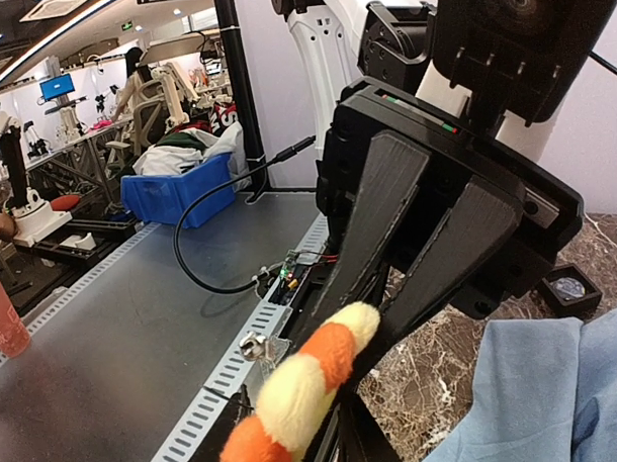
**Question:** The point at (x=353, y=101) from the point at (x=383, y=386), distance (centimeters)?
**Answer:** My estimate is 27.4cm.

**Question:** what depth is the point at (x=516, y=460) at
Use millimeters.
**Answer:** Estimated at 165mm.

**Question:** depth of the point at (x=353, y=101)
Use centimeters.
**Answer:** It's roughly 11.3cm from the lens.

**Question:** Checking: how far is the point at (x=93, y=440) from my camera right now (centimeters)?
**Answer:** The camera is 26.1cm from the point at (x=93, y=440).

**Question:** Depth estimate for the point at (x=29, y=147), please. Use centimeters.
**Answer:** Somewhere near 273.6cm.

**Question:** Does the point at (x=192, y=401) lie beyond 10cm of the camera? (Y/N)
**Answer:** Y

